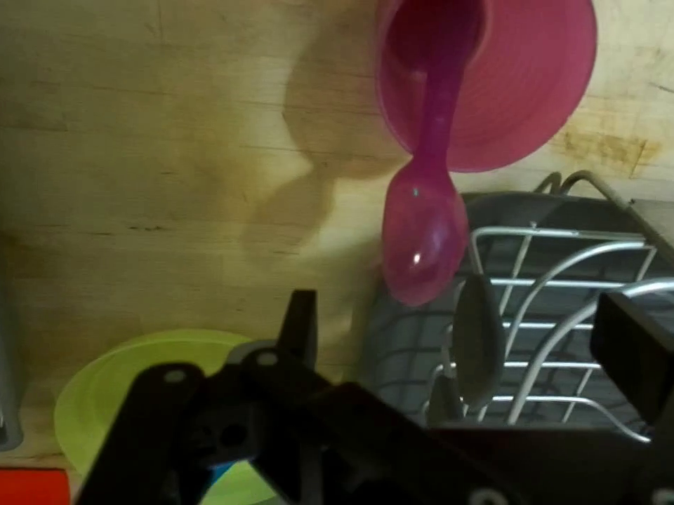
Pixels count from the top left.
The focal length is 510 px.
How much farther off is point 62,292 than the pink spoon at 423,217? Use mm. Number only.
149
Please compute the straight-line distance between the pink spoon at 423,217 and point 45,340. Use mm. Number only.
281
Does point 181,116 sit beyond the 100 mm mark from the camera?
Yes
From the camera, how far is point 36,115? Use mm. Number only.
257
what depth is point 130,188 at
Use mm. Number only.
282
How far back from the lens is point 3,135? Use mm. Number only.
262
